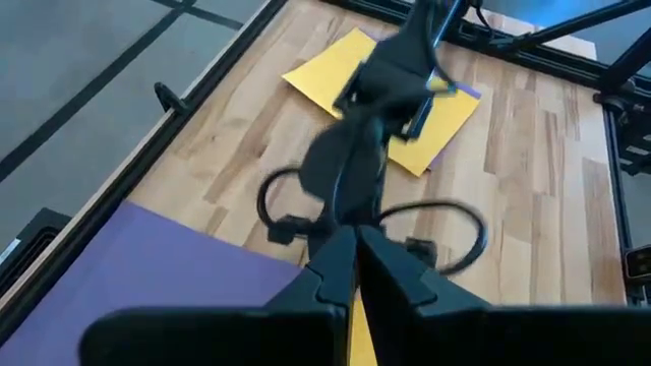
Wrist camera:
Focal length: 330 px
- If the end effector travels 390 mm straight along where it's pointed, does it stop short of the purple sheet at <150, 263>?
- Nope.
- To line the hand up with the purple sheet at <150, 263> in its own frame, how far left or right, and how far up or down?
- 245 mm left; 187 mm down.
